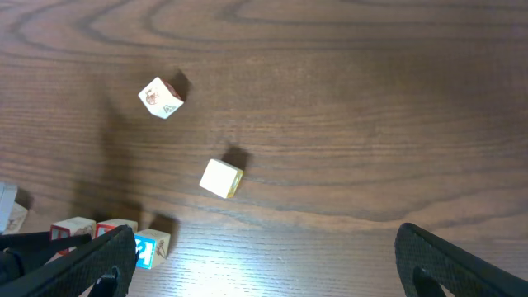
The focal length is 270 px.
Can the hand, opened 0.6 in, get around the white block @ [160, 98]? no
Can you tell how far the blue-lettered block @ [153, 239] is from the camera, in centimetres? approximately 27.0 cm
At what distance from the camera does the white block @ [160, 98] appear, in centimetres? approximately 28.5 cm
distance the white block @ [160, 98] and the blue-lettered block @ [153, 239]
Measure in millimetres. approximately 146 mm
